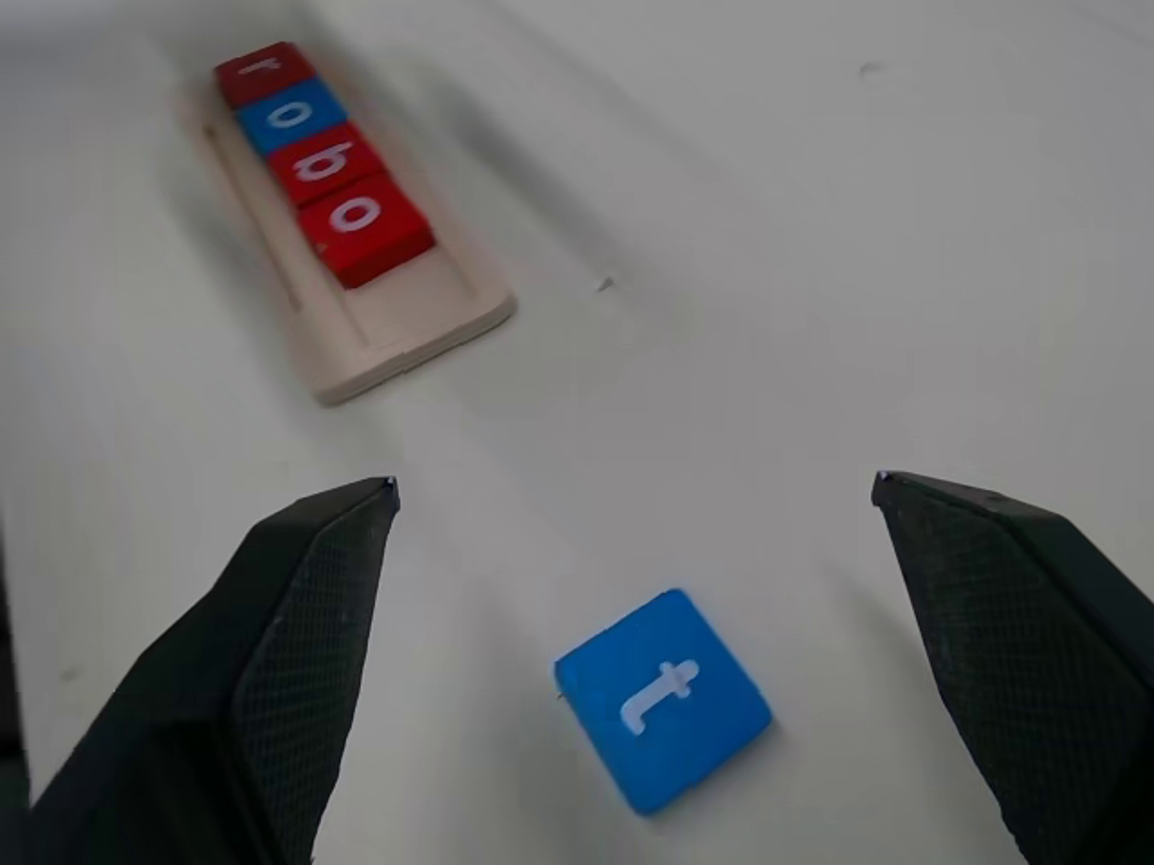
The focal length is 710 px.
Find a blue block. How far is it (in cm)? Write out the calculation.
Pixel: (668, 703)
Endpoints: (613, 626), (710, 771)
Size in the image = √((710 − 613)² + (771 − 626)²) = 174 px
True size ≈ 3.2 cm
Distance from the camera = focal length × true size ÷ size in the image = 710 × 3.2 ÷ 174 = 13.1 cm
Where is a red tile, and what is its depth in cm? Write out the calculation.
Pixel: (366, 229)
Endpoints: (318, 253), (413, 205)
Size in the image = √((413 − 318)² + (253 − 205)²) = 106 px
True size ≈ 3.2 cm
Distance from the camera = focal length × true size ÷ size in the image = 710 × 3.2 ÷ 106 = 21.4 cm
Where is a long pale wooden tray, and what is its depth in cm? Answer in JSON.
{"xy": [357, 337], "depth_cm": 20.4}
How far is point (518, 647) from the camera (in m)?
0.16
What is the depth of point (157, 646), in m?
0.06
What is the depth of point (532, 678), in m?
0.15
